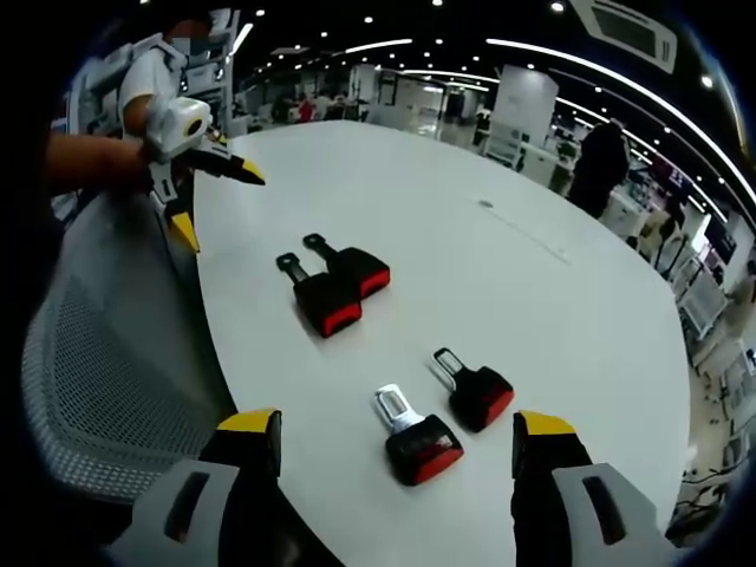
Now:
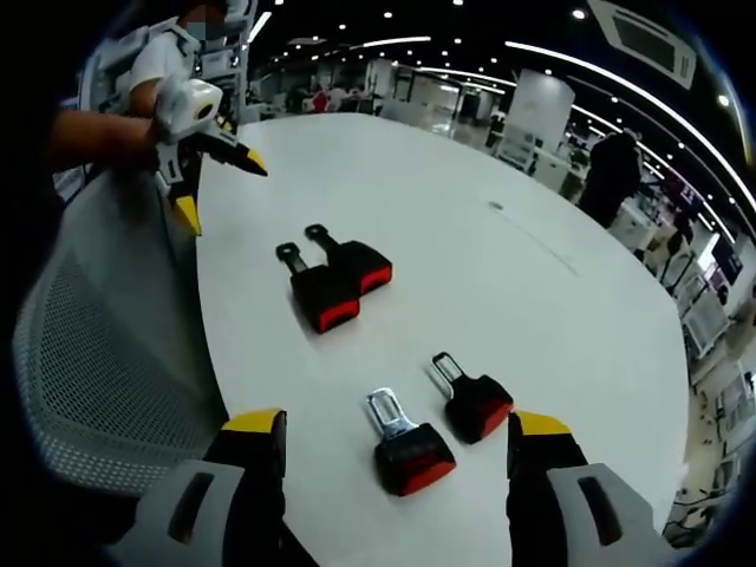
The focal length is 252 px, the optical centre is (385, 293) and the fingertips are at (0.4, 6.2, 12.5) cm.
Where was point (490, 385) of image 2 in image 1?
[490, 376]
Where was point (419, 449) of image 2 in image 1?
[428, 440]
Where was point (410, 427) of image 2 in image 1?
[417, 419]
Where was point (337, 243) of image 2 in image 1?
[335, 251]
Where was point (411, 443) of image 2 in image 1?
[420, 434]
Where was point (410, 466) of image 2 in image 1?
[420, 456]
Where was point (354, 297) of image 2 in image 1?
[356, 301]
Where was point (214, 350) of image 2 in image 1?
[223, 361]
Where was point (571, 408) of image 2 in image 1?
[571, 394]
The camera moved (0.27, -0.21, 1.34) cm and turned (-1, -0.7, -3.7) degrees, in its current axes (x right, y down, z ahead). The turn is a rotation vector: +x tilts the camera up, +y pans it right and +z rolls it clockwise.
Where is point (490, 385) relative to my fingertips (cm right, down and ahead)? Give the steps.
Match in image 1: (490, 376)
Lens distortion: too large to triangulate
Depth by eye ≈ 19.8 cm
Right of the camera ≈ 9.3 cm
Down from the camera ≈ 8.2 cm
From the fingertips = (right, down, depth) - fingertips = (9.3, 8.2, 19.8) - (0.4, 6.2, 12.5) = (8.9, 2.0, 7.3) cm
Between the fingers? no
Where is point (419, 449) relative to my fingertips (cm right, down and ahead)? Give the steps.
Match in image 1: (428, 440)
Lens distortion: too large to triangulate
Depth by eye ≈ 15.3 cm
Right of the camera ≈ 2.5 cm
Down from the camera ≈ 11.1 cm
From the fingertips = (right, down, depth) - fingertips = (2.5, 11.1, 15.3) - (0.4, 6.2, 12.5) = (2.1, 4.9, 2.8) cm
Between the fingers? no
